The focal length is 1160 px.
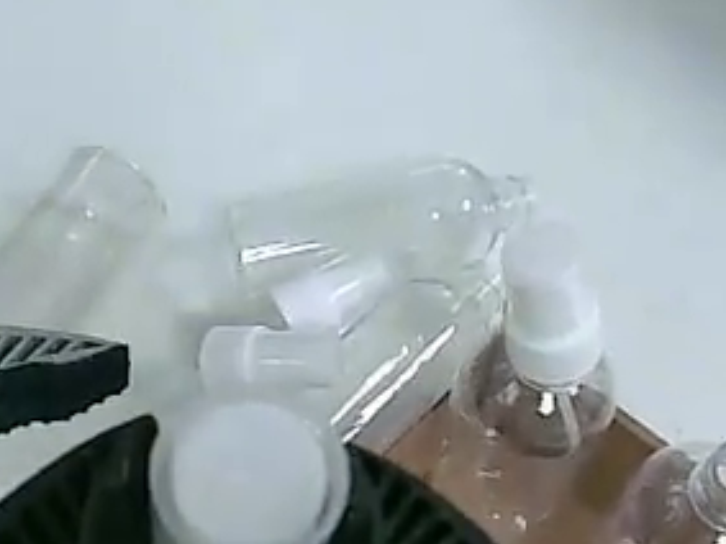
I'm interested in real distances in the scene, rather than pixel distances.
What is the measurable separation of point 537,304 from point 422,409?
138 millimetres

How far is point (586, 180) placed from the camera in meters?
0.463

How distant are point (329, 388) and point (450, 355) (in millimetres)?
45

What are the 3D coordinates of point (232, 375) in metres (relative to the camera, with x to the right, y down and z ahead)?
(-0.046, 0.037, 0.407)

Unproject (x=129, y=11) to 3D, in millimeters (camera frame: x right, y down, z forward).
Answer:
(-102, -114, 506)

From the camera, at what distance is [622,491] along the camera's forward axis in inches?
14.66

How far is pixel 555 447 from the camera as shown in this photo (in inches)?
12.87

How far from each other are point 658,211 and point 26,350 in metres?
0.294

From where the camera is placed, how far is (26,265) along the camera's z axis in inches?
16.94

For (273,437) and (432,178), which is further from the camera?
(432,178)

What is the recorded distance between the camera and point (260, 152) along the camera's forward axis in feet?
1.526

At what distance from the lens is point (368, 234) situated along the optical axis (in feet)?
1.460

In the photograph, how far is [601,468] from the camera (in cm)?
38.3

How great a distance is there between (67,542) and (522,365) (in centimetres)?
19.7

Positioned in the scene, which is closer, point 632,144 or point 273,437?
point 273,437

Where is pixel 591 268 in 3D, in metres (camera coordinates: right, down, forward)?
(0.084, -0.001, 0.441)

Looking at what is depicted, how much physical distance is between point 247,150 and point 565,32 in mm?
147

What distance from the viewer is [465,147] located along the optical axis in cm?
47.0

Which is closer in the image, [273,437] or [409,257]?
[273,437]

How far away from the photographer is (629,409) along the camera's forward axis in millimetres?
408

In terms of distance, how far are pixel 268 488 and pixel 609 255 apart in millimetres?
335
